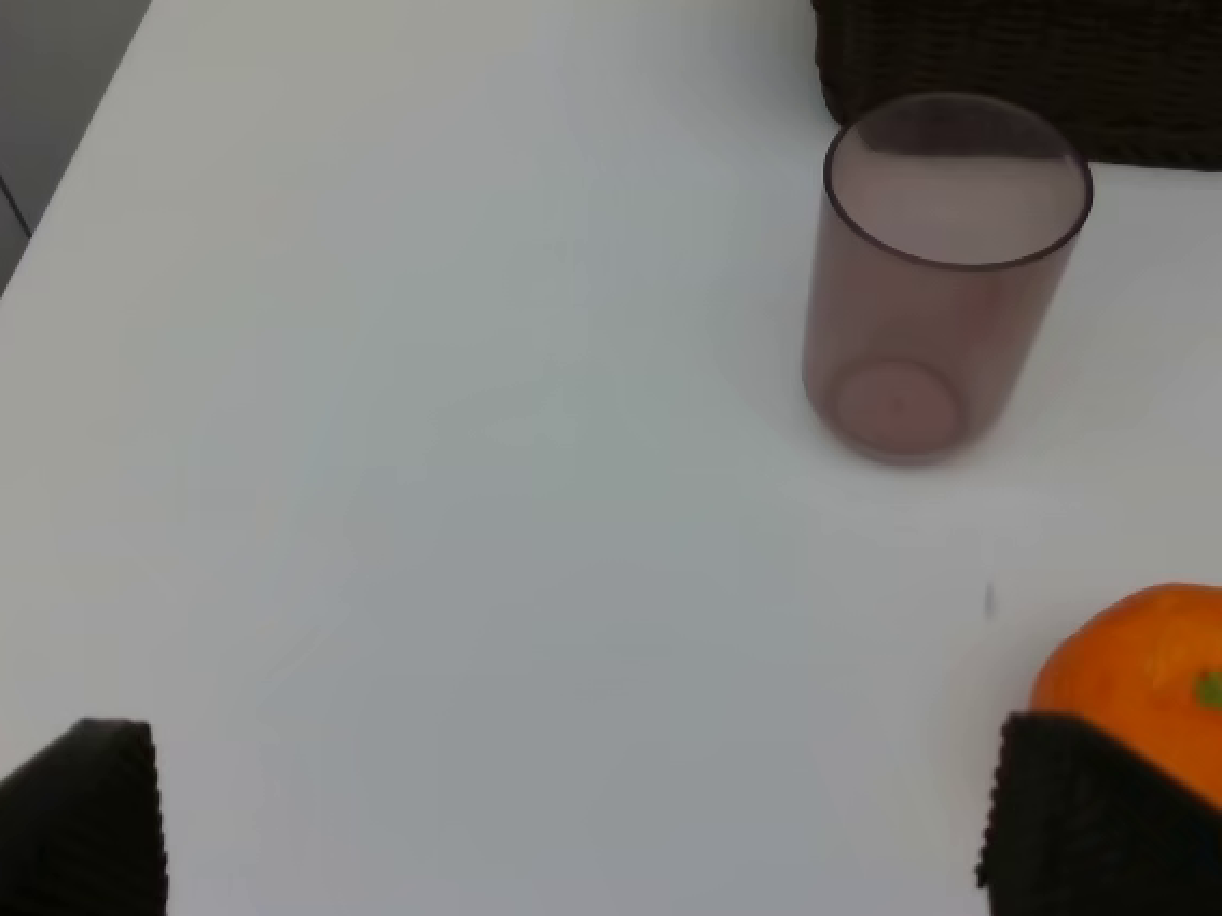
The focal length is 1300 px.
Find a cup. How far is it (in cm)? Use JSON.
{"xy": [947, 272], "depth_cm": 33.8}
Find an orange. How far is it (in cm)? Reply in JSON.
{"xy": [1139, 682], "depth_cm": 31.8}
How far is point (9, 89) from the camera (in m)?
0.86
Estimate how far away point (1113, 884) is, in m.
0.10
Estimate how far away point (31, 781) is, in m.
0.10
